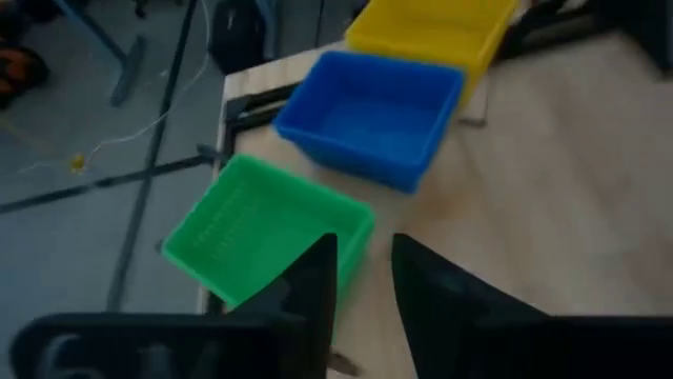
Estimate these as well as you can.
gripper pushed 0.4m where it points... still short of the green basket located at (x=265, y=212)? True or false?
false
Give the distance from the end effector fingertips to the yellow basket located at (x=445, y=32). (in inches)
16.5in
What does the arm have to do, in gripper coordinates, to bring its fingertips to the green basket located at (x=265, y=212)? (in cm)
8.8cm left, 8.7cm down, 23.3cm forward
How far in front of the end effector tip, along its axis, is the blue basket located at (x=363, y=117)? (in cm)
30.0cm
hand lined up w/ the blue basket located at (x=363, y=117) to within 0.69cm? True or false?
false
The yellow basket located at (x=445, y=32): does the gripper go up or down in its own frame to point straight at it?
up
